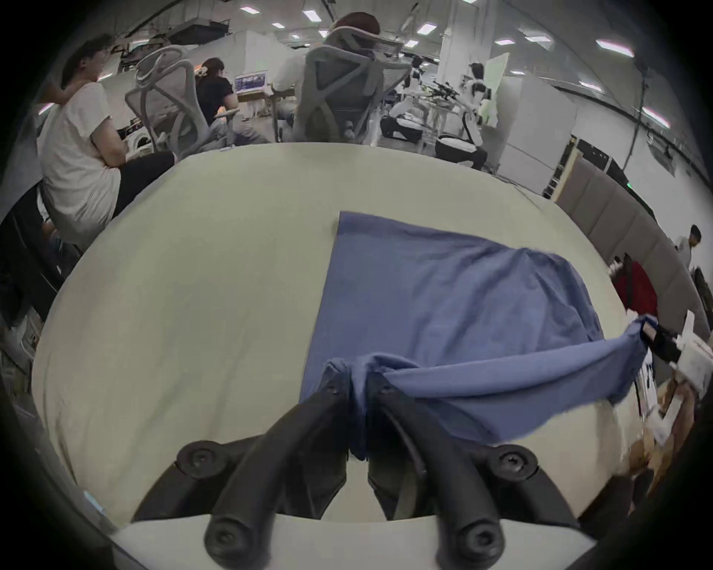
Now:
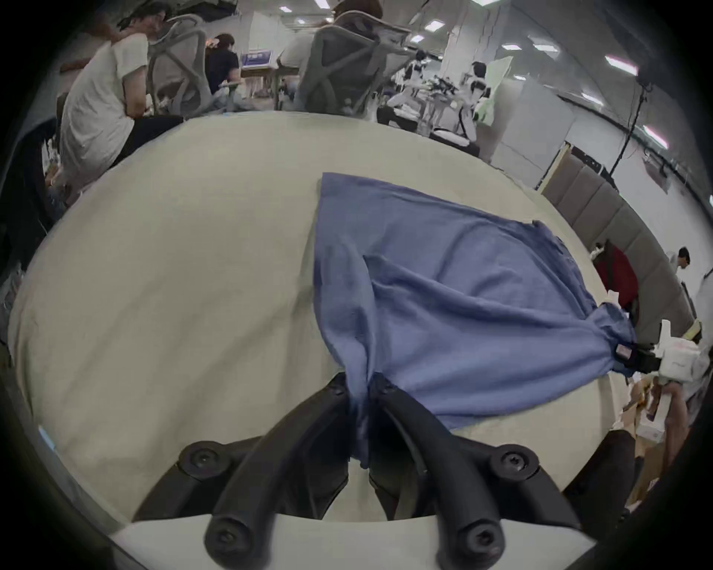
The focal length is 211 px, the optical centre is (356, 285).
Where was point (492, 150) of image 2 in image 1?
[500, 153]
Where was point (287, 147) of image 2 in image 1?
[284, 200]
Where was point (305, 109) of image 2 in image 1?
[305, 137]
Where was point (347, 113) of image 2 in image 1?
[348, 137]
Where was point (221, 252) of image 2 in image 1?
[227, 364]
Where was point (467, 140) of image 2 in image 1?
[473, 146]
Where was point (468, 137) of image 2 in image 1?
[474, 142]
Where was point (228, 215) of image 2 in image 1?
[227, 313]
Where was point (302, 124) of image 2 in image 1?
[300, 161]
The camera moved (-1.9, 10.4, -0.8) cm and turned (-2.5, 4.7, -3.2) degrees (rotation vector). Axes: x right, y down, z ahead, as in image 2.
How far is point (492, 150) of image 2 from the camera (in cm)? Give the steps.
Same point in image 1: (500, 153)
Lens distortion: too large to triangulate
Estimated depth ≈ 226.5 cm
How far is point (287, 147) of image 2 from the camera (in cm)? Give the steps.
Same point in image 1: (284, 200)
Lens distortion: too large to triangulate
Estimated depth ≈ 39.2 cm
